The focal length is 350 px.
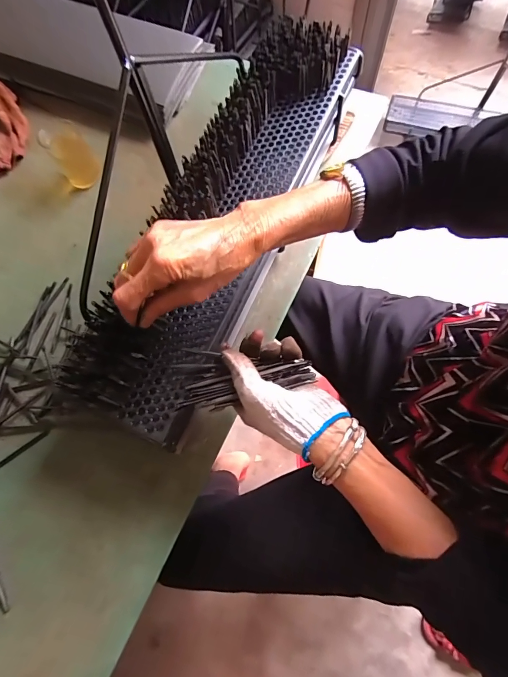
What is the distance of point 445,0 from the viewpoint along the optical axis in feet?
5.258

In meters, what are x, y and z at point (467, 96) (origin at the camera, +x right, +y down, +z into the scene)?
(0.811, -0.920, 1.313)

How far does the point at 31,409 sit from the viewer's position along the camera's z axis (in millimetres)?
458

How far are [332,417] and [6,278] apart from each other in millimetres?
537

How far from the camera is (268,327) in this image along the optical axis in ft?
1.573

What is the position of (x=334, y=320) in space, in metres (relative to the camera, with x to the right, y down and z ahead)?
(0.127, -0.028, 0.547)

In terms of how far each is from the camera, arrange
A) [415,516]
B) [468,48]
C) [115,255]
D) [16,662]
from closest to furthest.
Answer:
[415,516] < [16,662] < [115,255] < [468,48]

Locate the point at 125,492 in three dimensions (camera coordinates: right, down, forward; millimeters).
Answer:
(-158, 189, 423)

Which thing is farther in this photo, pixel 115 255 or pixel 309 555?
pixel 115 255

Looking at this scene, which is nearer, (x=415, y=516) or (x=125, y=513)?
(x=415, y=516)

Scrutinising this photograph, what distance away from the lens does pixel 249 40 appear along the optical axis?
3.594 feet

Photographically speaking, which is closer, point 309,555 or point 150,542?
point 150,542

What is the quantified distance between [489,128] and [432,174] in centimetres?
5.2

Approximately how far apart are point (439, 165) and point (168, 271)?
0.852 ft

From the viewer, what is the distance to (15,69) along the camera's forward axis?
2.094ft

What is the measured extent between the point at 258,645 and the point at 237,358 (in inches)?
34.89

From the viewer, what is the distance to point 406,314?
0.490 m

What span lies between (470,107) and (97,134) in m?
1.375

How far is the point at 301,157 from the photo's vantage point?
44.8 centimetres

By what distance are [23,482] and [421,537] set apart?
0.450m

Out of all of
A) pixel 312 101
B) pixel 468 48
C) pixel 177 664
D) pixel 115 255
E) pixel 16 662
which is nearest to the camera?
pixel 16 662

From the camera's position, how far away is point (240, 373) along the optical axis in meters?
0.328

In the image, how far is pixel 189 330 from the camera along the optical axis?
0.397 metres
